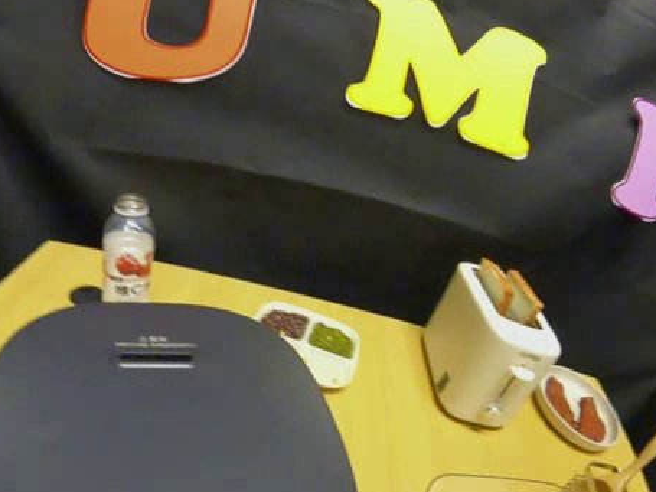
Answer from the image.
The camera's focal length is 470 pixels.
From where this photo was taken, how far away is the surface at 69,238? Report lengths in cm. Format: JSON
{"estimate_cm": 77.5}

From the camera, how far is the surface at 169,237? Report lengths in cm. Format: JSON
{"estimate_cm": 77.5}

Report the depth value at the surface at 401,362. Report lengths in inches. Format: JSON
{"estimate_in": 25.2}

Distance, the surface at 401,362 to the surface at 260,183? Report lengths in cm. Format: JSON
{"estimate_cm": 39.2}

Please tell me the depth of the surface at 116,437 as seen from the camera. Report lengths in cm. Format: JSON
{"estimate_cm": 18.2}

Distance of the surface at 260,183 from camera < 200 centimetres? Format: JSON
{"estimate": true}

